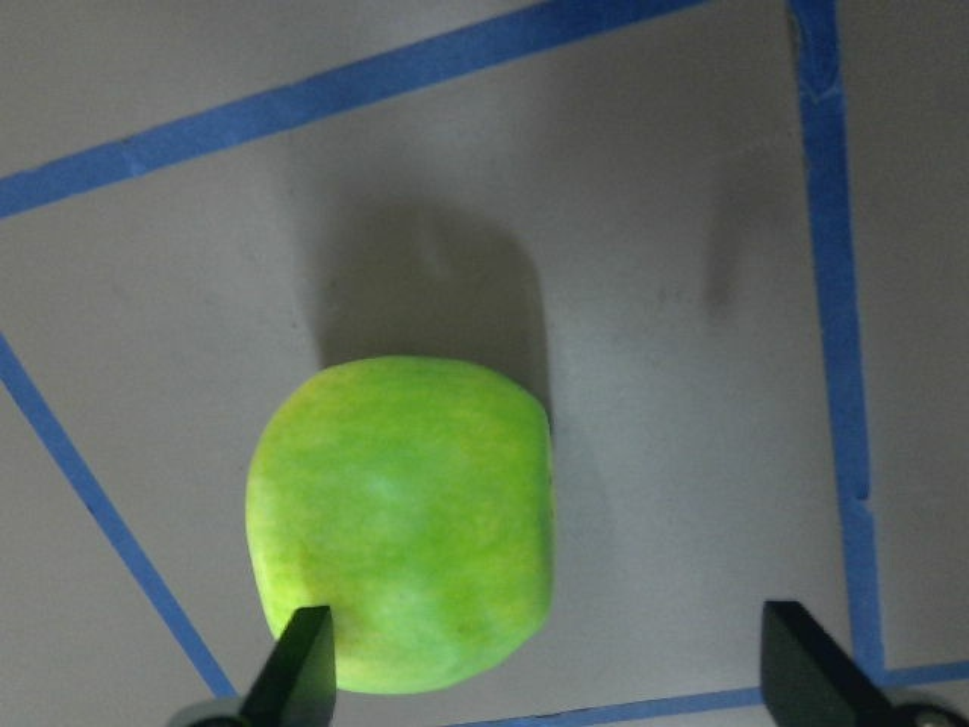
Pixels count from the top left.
My fingers reach the green apple once I move 1.3 inches to the left, 1.1 inches up and 0.1 inches forward.
